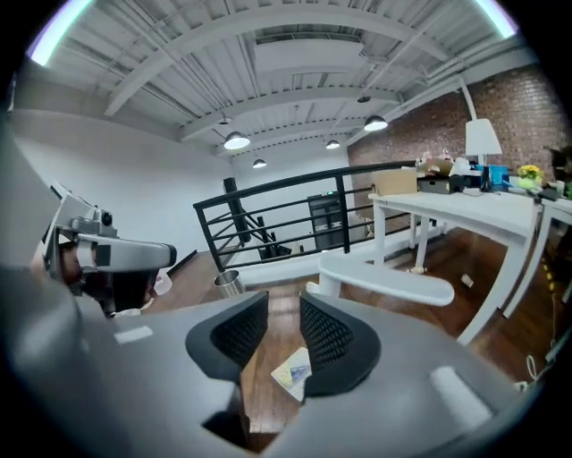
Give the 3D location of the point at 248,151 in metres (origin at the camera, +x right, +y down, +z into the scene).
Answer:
(-1.607, -3.562, 5.918)

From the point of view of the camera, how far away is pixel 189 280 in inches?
67.87

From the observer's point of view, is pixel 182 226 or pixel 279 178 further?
pixel 279 178

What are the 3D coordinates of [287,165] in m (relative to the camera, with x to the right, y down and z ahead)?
(0.231, -2.912, 6.141)

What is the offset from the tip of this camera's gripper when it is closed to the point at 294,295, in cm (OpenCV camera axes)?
(11.4, 57.1, 102.6)

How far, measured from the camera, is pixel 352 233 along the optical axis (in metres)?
7.032

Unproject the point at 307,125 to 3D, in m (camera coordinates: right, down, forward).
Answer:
(0.894, -3.528, 4.088)

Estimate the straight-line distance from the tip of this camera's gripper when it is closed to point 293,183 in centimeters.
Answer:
118.2

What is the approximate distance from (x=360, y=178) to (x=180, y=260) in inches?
282.10

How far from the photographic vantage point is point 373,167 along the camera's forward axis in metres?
1.120

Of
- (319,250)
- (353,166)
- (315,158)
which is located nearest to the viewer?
(353,166)

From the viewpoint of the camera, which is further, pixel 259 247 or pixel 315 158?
pixel 315 158

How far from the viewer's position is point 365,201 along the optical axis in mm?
5694

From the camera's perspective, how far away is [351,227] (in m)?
1.323

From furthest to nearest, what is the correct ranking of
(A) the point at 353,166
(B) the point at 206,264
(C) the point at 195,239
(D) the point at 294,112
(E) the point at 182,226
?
1. (D) the point at 294,112
2. (C) the point at 195,239
3. (E) the point at 182,226
4. (B) the point at 206,264
5. (A) the point at 353,166

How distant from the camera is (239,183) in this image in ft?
20.717

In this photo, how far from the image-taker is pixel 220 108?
229.1 cm

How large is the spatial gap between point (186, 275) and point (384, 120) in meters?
4.854

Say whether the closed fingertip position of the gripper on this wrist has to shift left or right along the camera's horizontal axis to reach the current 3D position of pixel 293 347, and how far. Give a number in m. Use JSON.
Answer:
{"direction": "right", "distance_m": 0.076}

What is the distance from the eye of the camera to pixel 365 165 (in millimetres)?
1126

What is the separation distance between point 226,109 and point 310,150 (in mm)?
4595

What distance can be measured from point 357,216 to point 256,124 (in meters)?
6.123

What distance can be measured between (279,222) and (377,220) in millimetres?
6127

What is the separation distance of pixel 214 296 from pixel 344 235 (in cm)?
157.4

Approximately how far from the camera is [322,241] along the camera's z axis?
7.555 m

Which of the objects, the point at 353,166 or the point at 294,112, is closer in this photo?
the point at 353,166

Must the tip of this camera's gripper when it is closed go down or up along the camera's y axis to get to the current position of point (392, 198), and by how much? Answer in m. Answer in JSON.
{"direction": "up", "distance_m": 0.199}
